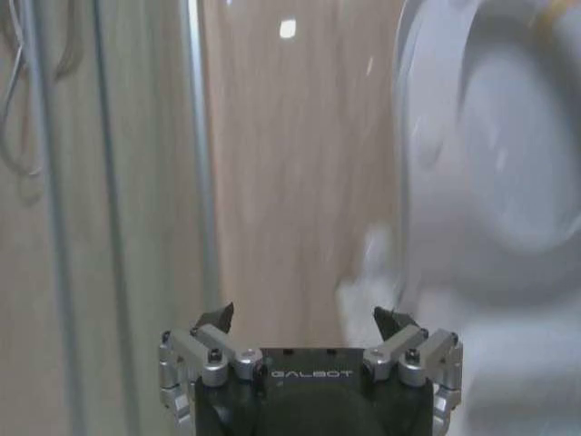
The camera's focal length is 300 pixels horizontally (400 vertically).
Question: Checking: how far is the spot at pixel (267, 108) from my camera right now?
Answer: 69 cm

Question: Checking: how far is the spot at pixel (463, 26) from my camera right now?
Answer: 46 cm

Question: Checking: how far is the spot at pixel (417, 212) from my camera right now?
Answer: 43 cm

